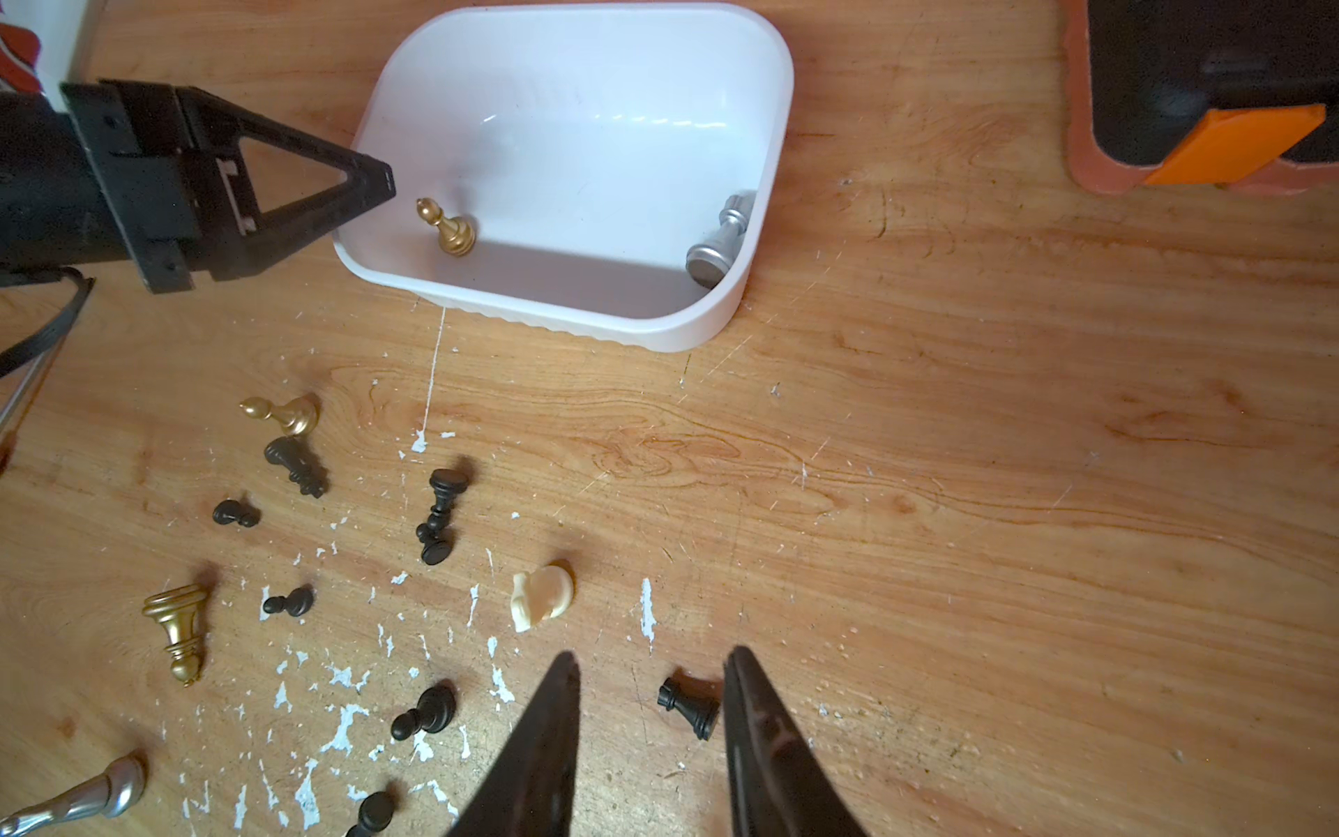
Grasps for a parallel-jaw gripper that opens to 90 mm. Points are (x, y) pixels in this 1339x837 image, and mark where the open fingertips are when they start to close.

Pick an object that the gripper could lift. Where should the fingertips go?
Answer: [[285, 658], [308, 553]]

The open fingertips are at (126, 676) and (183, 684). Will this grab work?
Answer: No

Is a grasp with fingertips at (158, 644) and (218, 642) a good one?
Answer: Yes

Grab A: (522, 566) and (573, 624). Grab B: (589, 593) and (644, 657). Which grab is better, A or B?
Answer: A

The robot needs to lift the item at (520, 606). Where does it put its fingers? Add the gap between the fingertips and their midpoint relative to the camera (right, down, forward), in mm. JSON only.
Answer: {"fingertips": [[518, 658], [578, 535]], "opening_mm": 66, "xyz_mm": [-56, 92, 247]}

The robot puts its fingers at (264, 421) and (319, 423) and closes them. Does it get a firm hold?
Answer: Yes

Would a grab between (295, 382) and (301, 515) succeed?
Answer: Yes

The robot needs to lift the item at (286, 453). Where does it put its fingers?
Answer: [[269, 475], [316, 405]]

